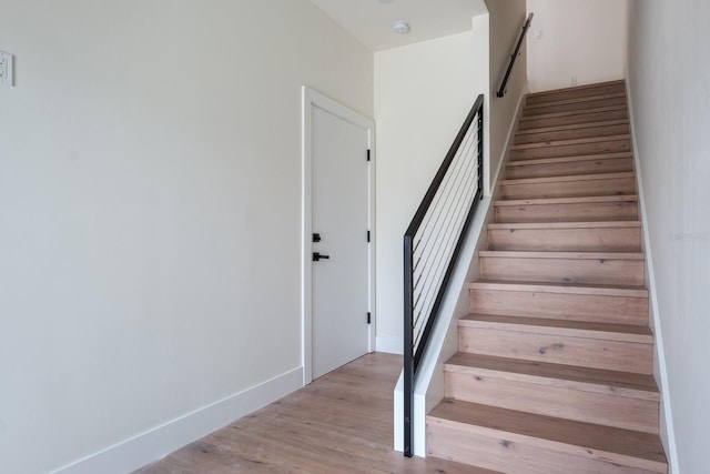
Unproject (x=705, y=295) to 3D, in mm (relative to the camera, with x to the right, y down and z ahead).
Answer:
(827, 139, 1020)

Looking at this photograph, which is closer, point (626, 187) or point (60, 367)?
point (60, 367)

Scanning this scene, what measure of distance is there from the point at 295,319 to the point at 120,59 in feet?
5.86

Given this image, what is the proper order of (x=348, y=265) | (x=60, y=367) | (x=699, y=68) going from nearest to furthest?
(x=699, y=68) < (x=60, y=367) < (x=348, y=265)

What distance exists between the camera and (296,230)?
2.91 meters

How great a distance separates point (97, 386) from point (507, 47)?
3.85 m

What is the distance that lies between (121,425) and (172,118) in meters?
1.40

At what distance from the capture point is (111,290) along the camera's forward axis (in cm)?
181

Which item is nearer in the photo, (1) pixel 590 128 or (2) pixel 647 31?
(2) pixel 647 31

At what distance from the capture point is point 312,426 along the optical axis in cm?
231

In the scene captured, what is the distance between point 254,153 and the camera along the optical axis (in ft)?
8.39

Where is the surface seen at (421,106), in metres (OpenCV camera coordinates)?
(0.57, -1.14, 3.75)

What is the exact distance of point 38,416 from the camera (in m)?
1.57

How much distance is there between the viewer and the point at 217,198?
7.61 feet

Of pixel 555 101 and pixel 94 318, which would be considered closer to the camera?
pixel 94 318

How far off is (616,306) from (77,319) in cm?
244

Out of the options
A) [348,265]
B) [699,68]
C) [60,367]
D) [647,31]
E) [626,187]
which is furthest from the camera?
[348,265]

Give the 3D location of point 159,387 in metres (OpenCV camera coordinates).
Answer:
(-0.92, 0.71, 2.02)

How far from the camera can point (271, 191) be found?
2689 mm

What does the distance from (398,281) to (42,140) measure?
279 centimetres

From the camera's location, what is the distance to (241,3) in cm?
246

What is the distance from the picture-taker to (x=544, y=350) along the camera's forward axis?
6.95 ft

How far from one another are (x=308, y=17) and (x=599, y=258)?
8.04ft
